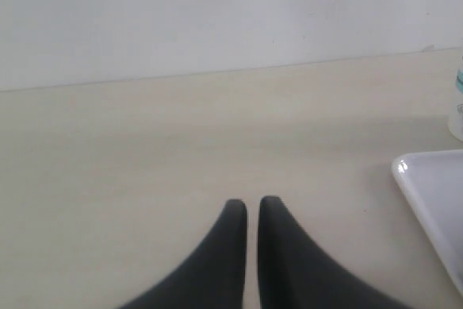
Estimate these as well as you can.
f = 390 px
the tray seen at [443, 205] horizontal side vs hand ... Right.
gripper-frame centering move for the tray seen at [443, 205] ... Right: 0.17 metres, down: 0.11 metres.
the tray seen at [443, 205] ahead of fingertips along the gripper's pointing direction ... 0.21 metres.
